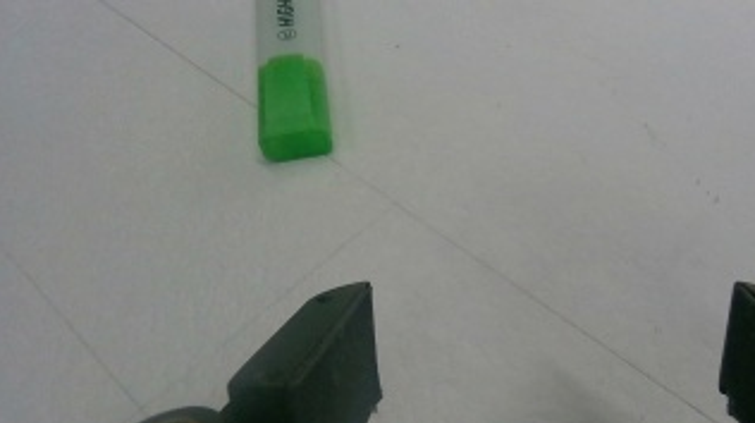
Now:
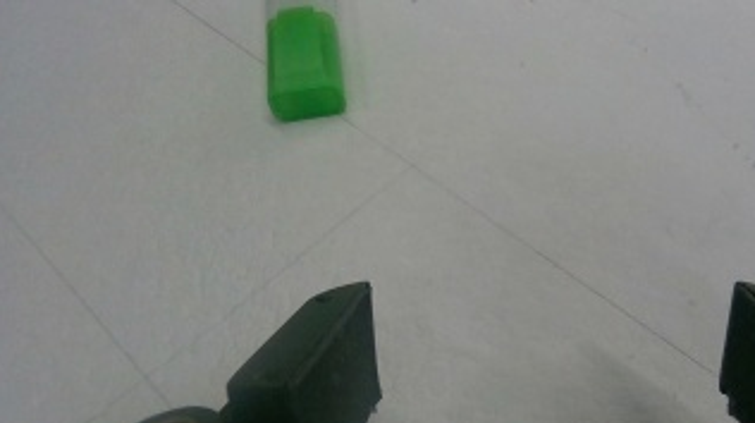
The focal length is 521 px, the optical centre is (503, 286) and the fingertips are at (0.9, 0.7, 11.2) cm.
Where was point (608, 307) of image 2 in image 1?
[579, 335]
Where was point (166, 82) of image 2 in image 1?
[160, 125]
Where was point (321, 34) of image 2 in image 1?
[309, 80]
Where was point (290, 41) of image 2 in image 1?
[280, 86]
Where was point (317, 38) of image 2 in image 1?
[306, 83]
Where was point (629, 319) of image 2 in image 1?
[599, 346]
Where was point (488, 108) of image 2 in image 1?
[467, 148]
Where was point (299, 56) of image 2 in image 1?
[289, 100]
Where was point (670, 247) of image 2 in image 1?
[637, 278]
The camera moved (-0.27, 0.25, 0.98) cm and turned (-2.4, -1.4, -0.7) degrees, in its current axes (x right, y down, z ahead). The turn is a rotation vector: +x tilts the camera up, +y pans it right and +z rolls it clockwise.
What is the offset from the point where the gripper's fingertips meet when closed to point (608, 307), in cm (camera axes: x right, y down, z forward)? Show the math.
Match in image 1: (579, 335)
Lens distortion: small
Without the rotation = (579, 335) rotated by (2.4, 1.4, 0.7) degrees = (591, 314)
Parallax in x = 591 - 608 = -17 px
Pixels from centre = 591 - 503 = 88 px
Depth = (focal length × move right - pixels from centre × move ahead) / parallax = (521 × (-0.27) - 88 × 0.98) / (-17) = (-140.67 - 86.24) / (-17) = -226.91 / (-17) = 13.3 cm
Right of the camera = (x - centre x) × depth / focal length = (608 - 503) × 13.3 / 521 = 2.7 cm
Down from the camera = (y - centre y) × depth / focal length = (307 - 286) × 13.3 / 521 = 0.5 cm
Offset = (right, down, depth) - fingertips = (2.7, 0.5, 13.3) - (0.9, 0.7, 11.2) = (1.8, -0.2, 2.1) cm
Between the fingers? no
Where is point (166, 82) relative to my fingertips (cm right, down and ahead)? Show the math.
Match in image 1: (160, 125)
Lens distortion: small
Without the rotation = (160, 125) rotated by (2.4, 1.4, 0.7) degrees = (175, 99)
Parallax in y = 99 - 82 = 17 px
Pixels from centre = 99 - 286 = -187 px
Depth = (focal length × move down - pixels from centre × move ahead) / parallax = (521 × 0.25 - (-187) × 0.98) / 17 = (130.25 - (-183.26)) / 17 = 313.51 / 17 = 18.4 cm
Right of the camera = (x - centre x) × depth / focal length = (166 - 503) × 18.4 / 521 = -11.9 cm
Down from the camera = (y - centre y) × depth / focal length = (82 - 286) × 18.4 / 521 = -7.2 cm
Offset = (right, down, depth) - fingertips = (-11.9, -7.2, 18.4) - (0.9, 0.7, 11.2) = (-12.8, -7.9, 7.2) cm
Between the fingers? no
